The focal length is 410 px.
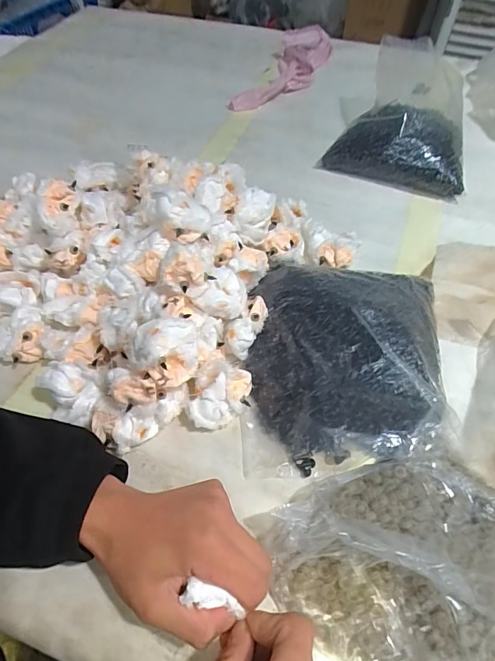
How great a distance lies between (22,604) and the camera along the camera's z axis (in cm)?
28.0

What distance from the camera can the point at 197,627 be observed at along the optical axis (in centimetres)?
24.2

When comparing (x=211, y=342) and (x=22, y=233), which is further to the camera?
(x=22, y=233)

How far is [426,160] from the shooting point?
1.794ft

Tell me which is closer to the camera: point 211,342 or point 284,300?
point 211,342

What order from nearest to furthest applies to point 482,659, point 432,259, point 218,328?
point 482,659
point 218,328
point 432,259

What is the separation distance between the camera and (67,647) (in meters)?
0.27

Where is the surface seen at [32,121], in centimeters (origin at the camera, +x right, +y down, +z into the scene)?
(-34.0, -33.0, 64.0)

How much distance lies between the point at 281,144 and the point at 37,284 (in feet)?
1.41

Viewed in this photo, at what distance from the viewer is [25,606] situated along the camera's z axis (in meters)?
0.28

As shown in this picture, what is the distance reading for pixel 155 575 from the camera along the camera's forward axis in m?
0.25

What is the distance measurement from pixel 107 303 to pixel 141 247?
0.214 feet

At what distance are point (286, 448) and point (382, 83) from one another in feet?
2.16

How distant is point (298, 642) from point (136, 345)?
0.22 metres

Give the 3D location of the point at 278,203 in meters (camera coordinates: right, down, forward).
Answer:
(0.039, -0.157, 0.501)

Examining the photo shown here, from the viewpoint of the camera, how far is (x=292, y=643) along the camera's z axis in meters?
0.21

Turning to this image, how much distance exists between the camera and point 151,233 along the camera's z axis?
0.40 metres

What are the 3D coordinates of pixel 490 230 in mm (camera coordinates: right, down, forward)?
(325, -134, 542)

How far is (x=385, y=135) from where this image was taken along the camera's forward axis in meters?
0.56

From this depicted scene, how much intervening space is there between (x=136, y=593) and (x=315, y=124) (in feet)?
2.54

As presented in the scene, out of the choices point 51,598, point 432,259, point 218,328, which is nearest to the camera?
point 51,598

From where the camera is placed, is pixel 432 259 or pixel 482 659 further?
pixel 432 259

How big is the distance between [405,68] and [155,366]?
0.68m
